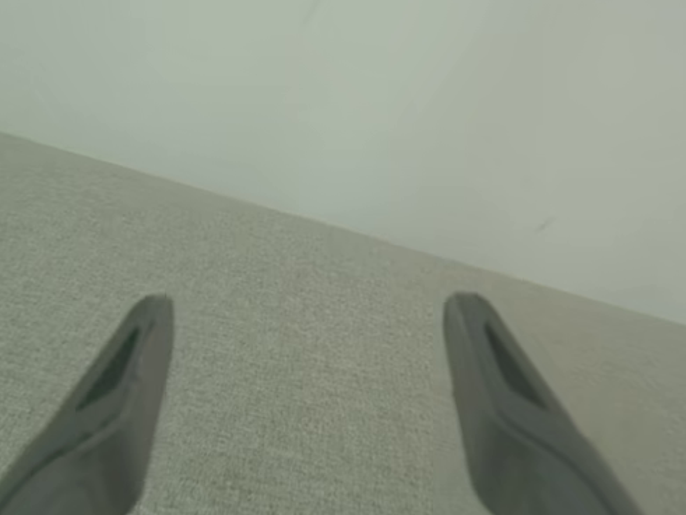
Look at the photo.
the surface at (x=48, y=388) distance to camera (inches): 9.2
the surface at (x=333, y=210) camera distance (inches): 24.7
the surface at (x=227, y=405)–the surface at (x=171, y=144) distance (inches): 15.3
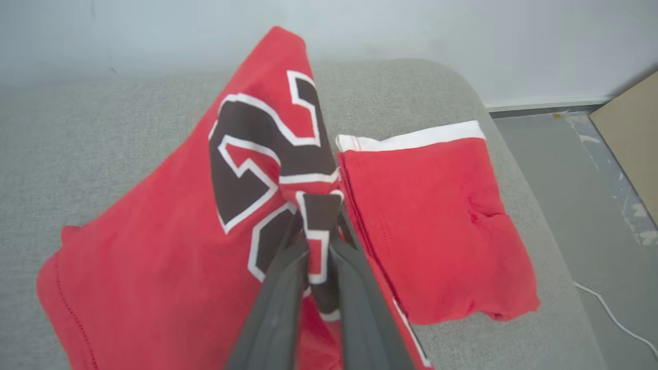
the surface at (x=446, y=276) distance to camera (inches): 6.8
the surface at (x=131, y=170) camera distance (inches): 8.1
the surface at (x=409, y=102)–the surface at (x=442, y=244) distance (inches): 7.1
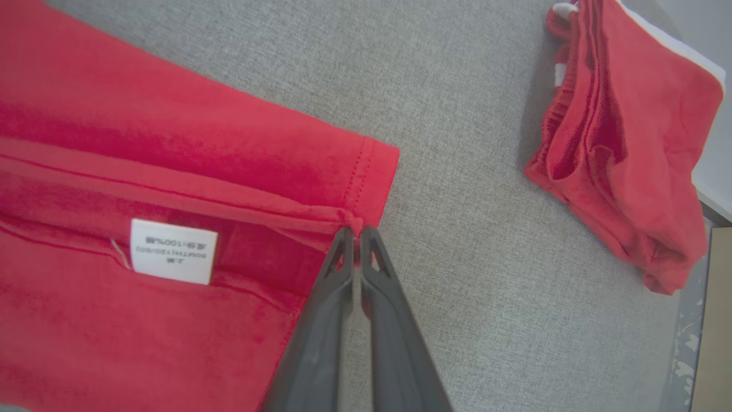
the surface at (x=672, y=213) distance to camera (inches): 5.9
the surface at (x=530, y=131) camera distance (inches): 6.6
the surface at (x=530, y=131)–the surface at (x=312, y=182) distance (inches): 5.3
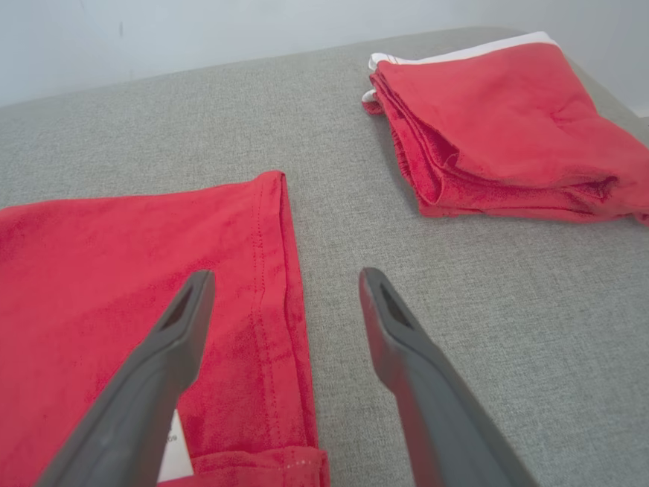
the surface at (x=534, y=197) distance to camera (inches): 8.0
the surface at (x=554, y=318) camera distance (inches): 7.4
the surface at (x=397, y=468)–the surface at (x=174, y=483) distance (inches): 3.6
